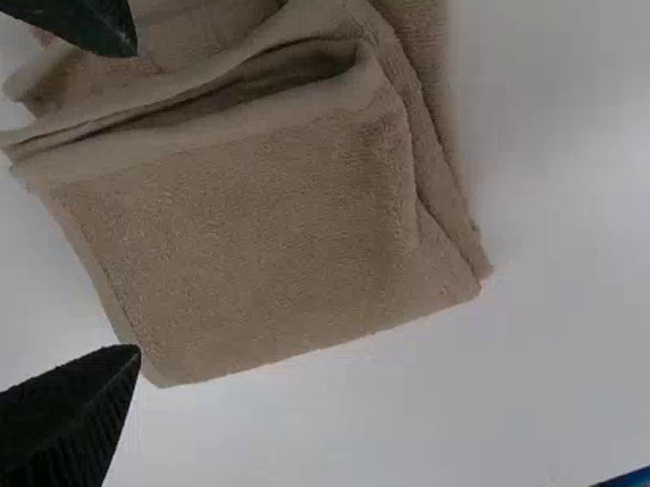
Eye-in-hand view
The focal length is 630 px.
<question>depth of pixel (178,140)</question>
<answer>11.1 inches.</answer>
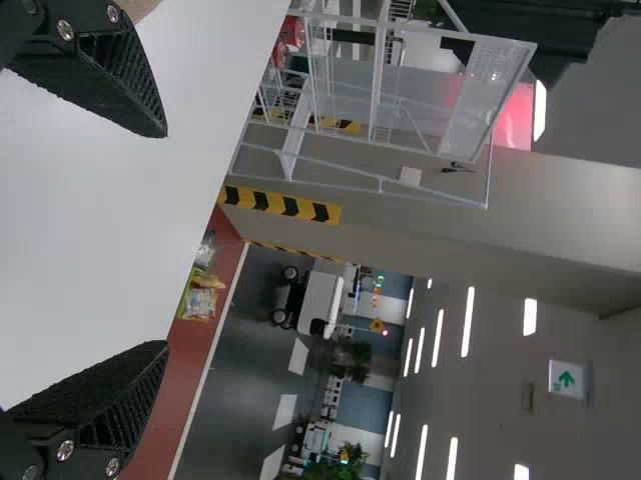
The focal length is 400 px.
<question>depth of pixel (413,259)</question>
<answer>103.8 inches.</answer>
